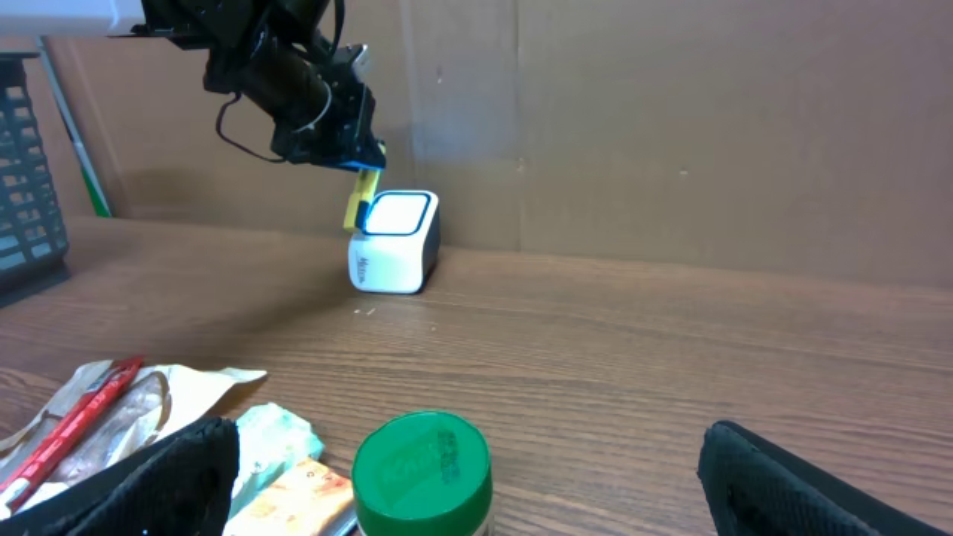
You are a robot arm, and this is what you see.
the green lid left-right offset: 0.9 inches left
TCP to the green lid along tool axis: 3.5 inches
